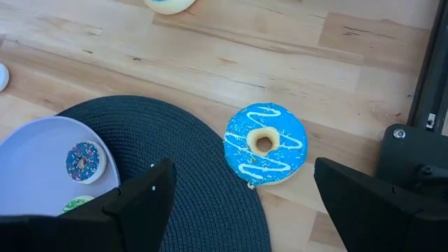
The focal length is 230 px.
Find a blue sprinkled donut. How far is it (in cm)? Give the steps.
Position in the image: (86, 160)
Edge pixels: (71, 177), (100, 147)
Apparent size = sqrt((100 - 71)**2 + (177 - 147)**2) = 42 px
Actual size ~ 4.9 cm
Distance from the camera = focal length * actual size / apparent size = 230 * 4.9 / 42 = 26.8 cm
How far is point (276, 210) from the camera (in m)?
0.236
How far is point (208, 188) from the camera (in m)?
0.249
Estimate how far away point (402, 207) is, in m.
0.060
